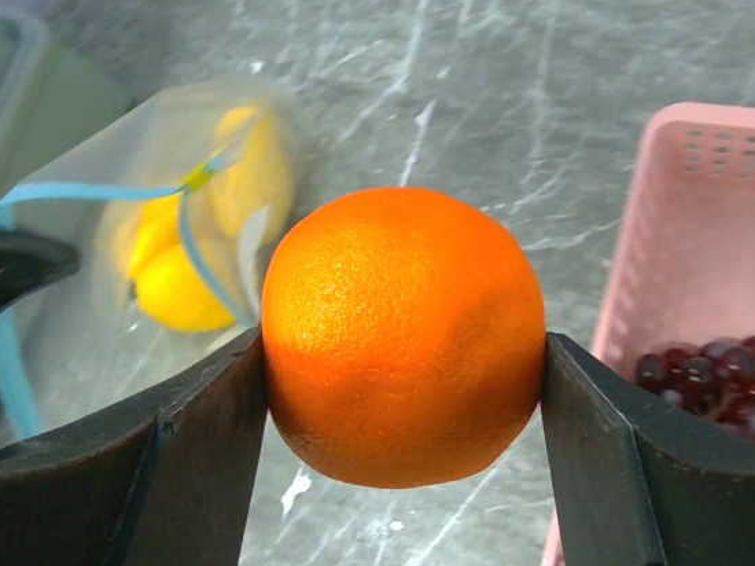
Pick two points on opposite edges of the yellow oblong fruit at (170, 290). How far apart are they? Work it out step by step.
Actual span ≈ 6.2 cm
Edge pixels: (149, 260), (201, 332)
Span in pixels = √((201 − 149)² + (332 − 260)²) = 89 px
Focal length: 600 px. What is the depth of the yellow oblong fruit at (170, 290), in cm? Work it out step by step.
Distance from the camera = focal length × actual span ÷ span in pixels = 600 × 6.2 ÷ 89 = 41.8 cm
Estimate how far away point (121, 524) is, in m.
0.07
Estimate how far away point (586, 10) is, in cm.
42.9
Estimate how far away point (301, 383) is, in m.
0.12
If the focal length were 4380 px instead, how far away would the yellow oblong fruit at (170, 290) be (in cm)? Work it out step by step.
Distance from the camera = focal length × actual span ÷ span in pixels = 4380 × 6.2 ÷ 89 = 305.1 cm
